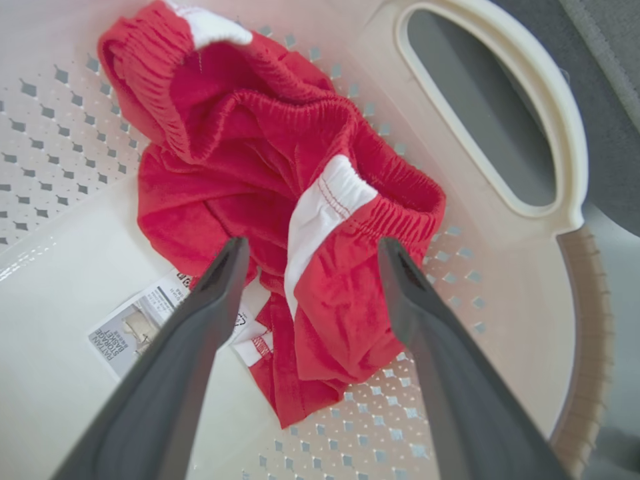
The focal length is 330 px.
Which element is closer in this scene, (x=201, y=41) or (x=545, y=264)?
(x=201, y=41)

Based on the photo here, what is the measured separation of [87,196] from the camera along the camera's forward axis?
0.17 meters

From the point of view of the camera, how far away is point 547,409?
116 mm

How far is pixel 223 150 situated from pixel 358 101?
7.2 centimetres

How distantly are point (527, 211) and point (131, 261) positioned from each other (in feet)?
0.65

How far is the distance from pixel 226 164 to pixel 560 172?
14.4 cm

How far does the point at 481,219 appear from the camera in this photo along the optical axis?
0.15 m

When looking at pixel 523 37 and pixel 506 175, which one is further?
pixel 506 175

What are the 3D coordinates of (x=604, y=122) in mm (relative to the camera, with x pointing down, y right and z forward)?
(-81, 197, 225)

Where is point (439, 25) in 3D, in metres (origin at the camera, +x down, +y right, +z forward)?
(-0.080, 0.045, 0.120)

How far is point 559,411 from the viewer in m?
0.11

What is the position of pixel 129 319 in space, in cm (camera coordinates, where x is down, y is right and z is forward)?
(4.6, -10.8, 17.8)

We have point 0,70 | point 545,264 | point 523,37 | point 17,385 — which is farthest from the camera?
point 17,385

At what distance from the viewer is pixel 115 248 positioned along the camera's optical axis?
7.03 inches

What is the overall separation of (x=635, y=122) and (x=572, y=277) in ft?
0.54

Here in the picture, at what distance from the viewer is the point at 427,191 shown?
149mm

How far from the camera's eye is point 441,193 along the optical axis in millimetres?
147

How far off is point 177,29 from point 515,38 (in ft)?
0.35

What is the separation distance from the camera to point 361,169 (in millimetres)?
151

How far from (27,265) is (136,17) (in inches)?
5.72

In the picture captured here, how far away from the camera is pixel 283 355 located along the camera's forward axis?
0.19m

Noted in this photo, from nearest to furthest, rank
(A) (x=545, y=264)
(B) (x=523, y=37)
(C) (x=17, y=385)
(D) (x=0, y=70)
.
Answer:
(D) (x=0, y=70)
(B) (x=523, y=37)
(A) (x=545, y=264)
(C) (x=17, y=385)

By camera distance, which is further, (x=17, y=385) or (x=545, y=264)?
(x=17, y=385)
